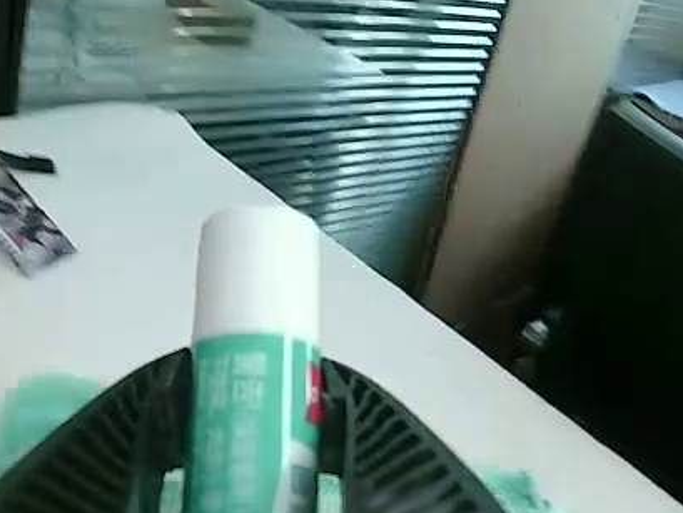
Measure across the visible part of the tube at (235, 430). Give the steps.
True size ≈ 2.1 cm
Opposite edges: (189, 429), (317, 432)
Size in the image = √((317 - 189)² + (432 - 429)²) = 128 px
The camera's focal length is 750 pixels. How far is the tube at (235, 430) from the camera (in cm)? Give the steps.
Distance from the camera = focal length · true size / size in the image = 750 · 2.1 / 128 = 12.3 cm
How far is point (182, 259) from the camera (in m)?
0.563
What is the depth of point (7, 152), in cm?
61.3
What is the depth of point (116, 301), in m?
0.505
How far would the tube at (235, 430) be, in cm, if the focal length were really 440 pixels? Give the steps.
Distance from the camera = focal length · true size / size in the image = 440 · 2.1 / 128 = 7.2 cm
